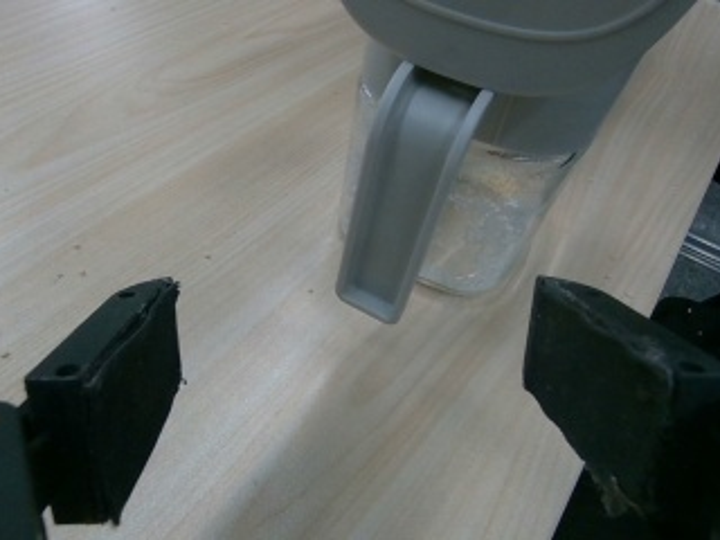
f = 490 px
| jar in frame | true |
